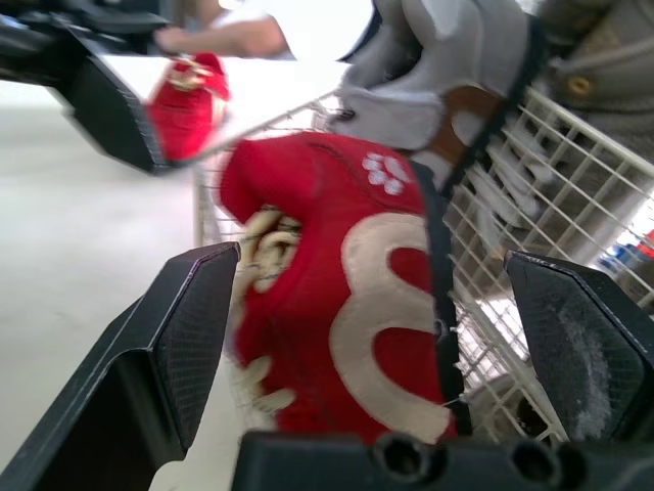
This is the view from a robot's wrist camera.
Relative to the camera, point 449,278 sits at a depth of 12 centimeters.
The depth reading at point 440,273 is 12 centimeters.
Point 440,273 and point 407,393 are 4 centimeters apart.
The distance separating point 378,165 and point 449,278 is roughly 4 centimeters.
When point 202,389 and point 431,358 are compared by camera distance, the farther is point 431,358.
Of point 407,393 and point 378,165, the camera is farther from point 378,165.
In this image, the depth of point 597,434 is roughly 7 centimeters.
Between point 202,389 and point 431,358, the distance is 6 centimeters.
